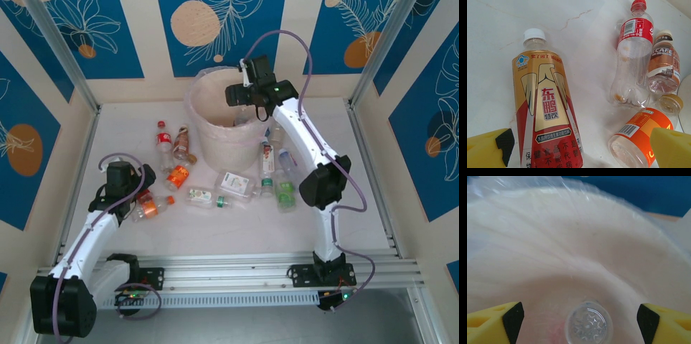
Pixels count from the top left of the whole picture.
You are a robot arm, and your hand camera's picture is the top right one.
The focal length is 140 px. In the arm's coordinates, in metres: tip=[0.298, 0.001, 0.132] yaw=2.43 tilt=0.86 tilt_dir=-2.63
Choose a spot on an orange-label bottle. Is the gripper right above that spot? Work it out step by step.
Orange-label bottle: pixel (642, 134)
Going straight down, the gripper lands at: (562, 134)
Offset right in the image ≈ 0.108 m
Offset up in the image ≈ -0.002 m
Image right, in the arm's axes = (cos(yaw), sin(yaw)) = (cos(2.43), sin(2.43)) = (-0.757, 0.653)
Image up, in the arm's axes = (-sin(yaw), cos(yaw)) = (-0.653, -0.757)
Move = offset right · image right + offset up · image up = 0.108 · (-0.757, 0.653) + (-0.002) · (-0.653, -0.757) = (-0.080, 0.072) m
Target = tip + move = (0.298, 0.001) + (-0.080, 0.072) = (0.218, 0.073) m
Length of the move = √((-0.080)² + 0.072²) = 0.108 m
Lined up (within 0.02 m)? 0.108 ≥ 0.02, so no
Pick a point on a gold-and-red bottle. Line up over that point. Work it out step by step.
Gold-and-red bottle: pixel (545, 116)
Going straight down, the gripper lands at: (562, 134)
Offset right in the image ≈ -0.018 m
Offset up in the image ≈ 0.018 m
Image right, in the arm's axes = (cos(yaw), sin(yaw)) = (cos(2.43), sin(2.43)) = (-0.757, 0.653)
Image up, in the arm's axes = (-sin(yaw), cos(yaw)) = (-0.653, -0.757)
Move = offset right · image right + offset up · image up = -0.018 · (-0.757, 0.653) + 0.018 · (-0.653, -0.757) = (0.002, -0.025) m
Target = tip + move = (0.298, 0.001) + (0.002, -0.025) = (0.300, -0.024) m
Length of the move = √(0.002² + (-0.025)²) = 0.025 m
Lined up before the move (within 0.02 m)? 0.025 ≥ 0.02, so no
